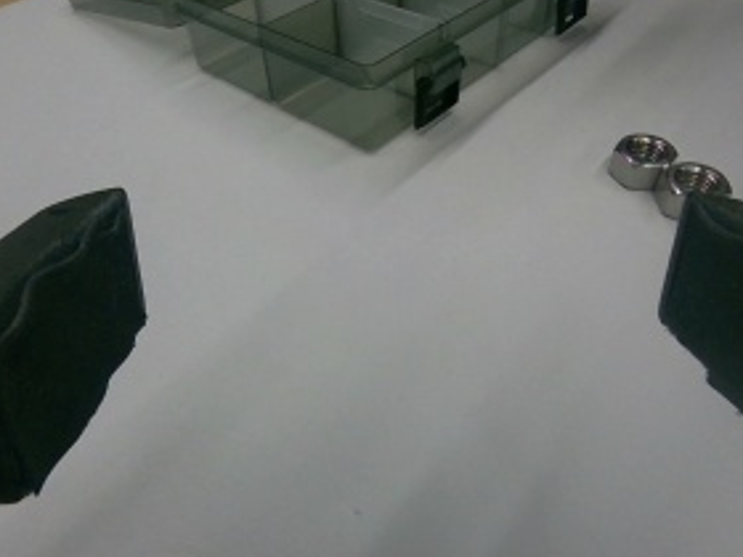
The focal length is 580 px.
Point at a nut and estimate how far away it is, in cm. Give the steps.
Pixel: (643, 155)
Opposite edges: (620, 145), (658, 173)
Size in pixels = sqrt((658 - 620)^2 + (173 - 145)^2) = 47 px
Real size ≈ 1.8 cm
Distance from the camera = focal length * real size / size in pixels = 580 * 1.8 / 47 = 22.2 cm
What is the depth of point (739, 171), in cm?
22.9
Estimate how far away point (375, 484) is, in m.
0.145
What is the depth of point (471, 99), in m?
0.276
